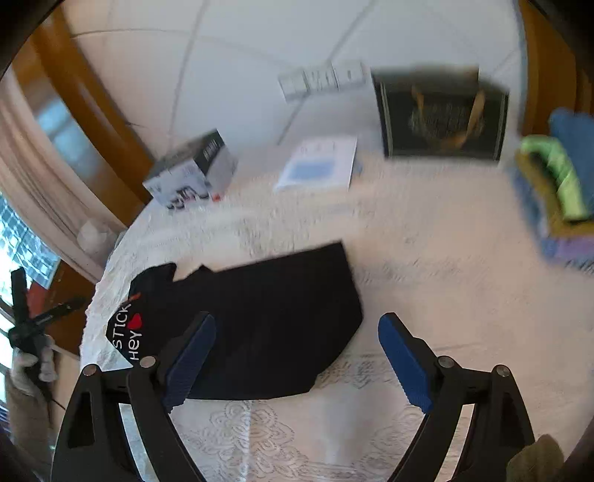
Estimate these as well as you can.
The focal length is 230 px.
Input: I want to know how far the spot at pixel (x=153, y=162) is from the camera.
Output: Looks like 78.8 centimetres.
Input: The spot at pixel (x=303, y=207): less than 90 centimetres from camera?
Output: yes
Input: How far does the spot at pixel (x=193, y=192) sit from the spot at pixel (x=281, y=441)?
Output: My estimate is 53.5 centimetres.
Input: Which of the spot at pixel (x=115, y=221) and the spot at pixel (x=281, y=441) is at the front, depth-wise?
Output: Closer: the spot at pixel (x=281, y=441)
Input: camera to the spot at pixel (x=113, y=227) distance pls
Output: Estimated at 115.9 centimetres.
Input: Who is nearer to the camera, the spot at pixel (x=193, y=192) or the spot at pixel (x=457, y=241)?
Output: The spot at pixel (x=457, y=241), I think.
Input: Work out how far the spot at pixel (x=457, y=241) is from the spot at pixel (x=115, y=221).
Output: I get 166.9 centimetres.
